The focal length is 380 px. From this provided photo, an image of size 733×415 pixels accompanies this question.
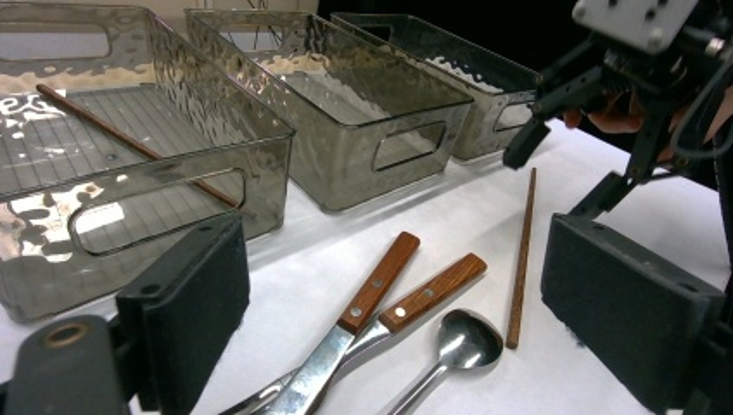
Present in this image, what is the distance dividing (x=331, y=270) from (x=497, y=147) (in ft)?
0.893

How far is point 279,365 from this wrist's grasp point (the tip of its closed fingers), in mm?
117

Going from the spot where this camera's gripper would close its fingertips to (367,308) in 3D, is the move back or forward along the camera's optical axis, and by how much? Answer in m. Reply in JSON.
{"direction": "forward", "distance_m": 0.099}

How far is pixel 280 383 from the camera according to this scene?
0.596 ft

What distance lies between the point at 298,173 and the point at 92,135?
17.2 cm

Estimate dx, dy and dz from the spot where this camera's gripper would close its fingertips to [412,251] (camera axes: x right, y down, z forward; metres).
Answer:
(0.023, 0.023, 0.149)

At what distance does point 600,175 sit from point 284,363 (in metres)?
0.424

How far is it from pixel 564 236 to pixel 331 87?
1.406ft

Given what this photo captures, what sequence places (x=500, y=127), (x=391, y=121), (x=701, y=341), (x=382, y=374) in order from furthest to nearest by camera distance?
(x=500, y=127)
(x=391, y=121)
(x=382, y=374)
(x=701, y=341)

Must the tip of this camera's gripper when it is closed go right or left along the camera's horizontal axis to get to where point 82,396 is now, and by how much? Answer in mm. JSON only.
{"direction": "left", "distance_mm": 43}

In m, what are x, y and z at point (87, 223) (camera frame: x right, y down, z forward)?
(-0.174, 0.010, 0.232)

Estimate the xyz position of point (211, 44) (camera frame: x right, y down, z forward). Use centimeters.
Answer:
(-14.3, -15.2, 34.6)

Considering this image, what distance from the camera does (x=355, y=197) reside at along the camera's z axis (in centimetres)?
29.4

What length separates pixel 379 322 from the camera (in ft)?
0.690

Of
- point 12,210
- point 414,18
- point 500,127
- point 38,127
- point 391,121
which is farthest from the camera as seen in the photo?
point 414,18

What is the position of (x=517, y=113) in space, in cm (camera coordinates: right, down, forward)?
(16.3, -10.2, 40.2)

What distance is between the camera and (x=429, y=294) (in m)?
0.230

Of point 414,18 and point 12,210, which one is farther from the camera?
point 414,18

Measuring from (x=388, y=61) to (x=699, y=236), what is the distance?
0.364 m

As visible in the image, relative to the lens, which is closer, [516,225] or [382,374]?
[382,374]

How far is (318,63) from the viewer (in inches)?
19.10

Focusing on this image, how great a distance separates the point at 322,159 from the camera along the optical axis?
0.271 m

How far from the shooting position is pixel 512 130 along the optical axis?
0.420m

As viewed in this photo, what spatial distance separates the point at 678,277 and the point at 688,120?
0.194 metres

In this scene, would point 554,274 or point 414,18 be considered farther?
point 414,18

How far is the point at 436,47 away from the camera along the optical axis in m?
0.551

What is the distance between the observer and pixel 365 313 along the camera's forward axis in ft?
0.685
